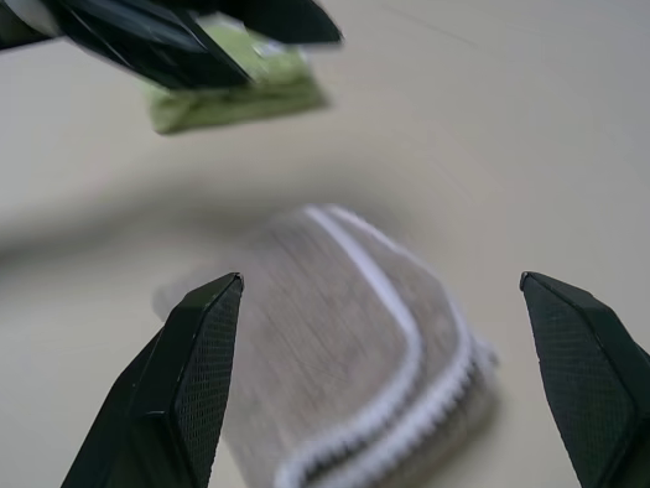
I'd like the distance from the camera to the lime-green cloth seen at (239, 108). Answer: approx. 44.5 cm
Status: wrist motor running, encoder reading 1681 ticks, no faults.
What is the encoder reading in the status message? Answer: The encoder reading is 1681 ticks.
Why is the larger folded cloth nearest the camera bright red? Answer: It isn't bright red; it is mainly a greyish beige.
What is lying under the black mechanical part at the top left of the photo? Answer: A folded green cloth
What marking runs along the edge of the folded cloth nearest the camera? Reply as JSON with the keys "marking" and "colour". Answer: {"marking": "stripes", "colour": "white"}
